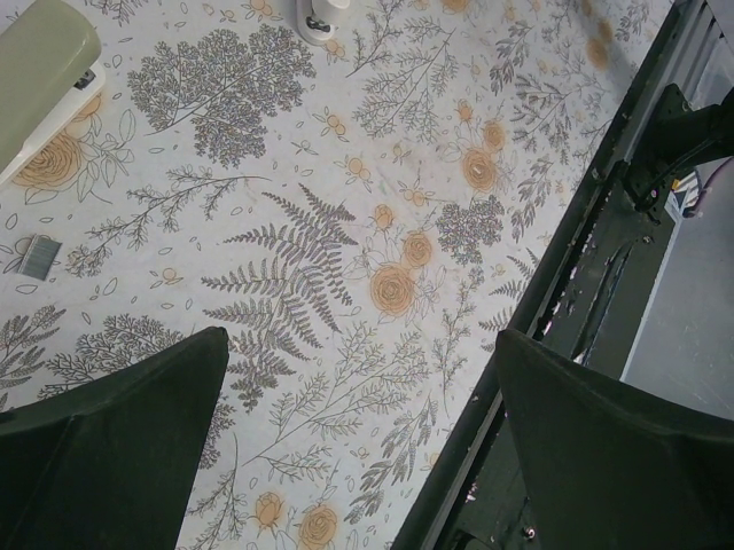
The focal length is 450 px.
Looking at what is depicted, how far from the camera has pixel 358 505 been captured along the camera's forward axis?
0.316m

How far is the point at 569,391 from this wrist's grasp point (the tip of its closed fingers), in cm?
7.1

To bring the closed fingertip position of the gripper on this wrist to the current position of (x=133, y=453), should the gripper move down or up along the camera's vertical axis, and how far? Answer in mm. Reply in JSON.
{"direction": "down", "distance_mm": 17}

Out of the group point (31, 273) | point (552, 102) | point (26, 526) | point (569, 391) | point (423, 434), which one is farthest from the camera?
point (552, 102)

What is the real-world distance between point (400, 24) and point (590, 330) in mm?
345

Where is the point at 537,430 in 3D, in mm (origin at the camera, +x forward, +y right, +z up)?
(115, 43, -39)

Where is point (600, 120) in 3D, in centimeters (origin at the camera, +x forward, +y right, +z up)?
(50.8, 26.5, 18.4)

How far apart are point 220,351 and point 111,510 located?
0.065m

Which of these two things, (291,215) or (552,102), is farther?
(552,102)

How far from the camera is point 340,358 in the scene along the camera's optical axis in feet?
1.050

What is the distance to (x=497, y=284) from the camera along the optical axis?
15.83 inches

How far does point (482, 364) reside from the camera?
0.384 meters

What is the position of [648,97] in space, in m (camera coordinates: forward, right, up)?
(0.564, 0.357, 0.234)

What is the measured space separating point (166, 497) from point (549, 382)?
97mm

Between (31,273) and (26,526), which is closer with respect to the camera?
(26,526)

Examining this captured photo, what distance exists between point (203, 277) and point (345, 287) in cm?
9.9

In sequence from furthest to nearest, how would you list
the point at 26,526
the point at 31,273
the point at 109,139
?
the point at 109,139 > the point at 31,273 > the point at 26,526

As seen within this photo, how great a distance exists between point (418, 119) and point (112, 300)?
0.269 m

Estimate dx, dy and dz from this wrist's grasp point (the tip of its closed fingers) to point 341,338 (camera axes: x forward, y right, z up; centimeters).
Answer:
(17.2, -1.7, -2.3)

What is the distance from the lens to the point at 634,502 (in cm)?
7.3

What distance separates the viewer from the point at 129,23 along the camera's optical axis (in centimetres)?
27.2

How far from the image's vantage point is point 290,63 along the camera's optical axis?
32.3 centimetres

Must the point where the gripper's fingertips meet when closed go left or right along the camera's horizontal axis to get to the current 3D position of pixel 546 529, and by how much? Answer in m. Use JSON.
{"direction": "right", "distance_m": 0.047}

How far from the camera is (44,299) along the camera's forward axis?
23.8 cm

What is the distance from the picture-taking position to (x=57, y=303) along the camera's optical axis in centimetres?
24.1

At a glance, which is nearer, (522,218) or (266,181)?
(266,181)

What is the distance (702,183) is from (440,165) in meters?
0.449
